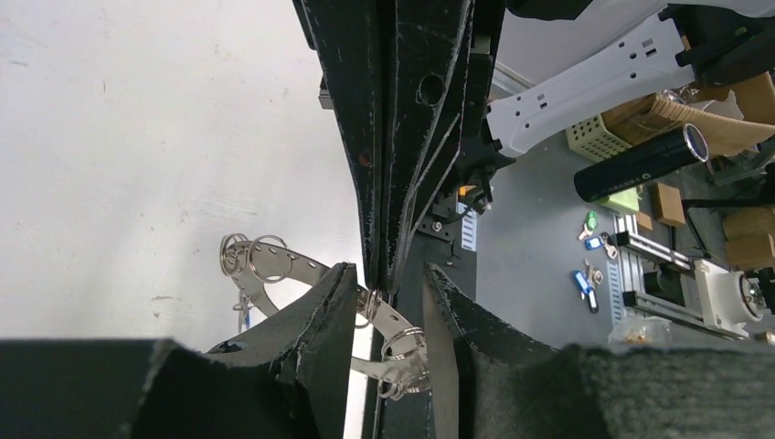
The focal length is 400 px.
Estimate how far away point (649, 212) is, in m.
2.688
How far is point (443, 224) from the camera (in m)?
0.583
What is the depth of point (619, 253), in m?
0.806
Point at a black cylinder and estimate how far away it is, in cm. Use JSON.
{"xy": [676, 148], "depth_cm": 64.5}
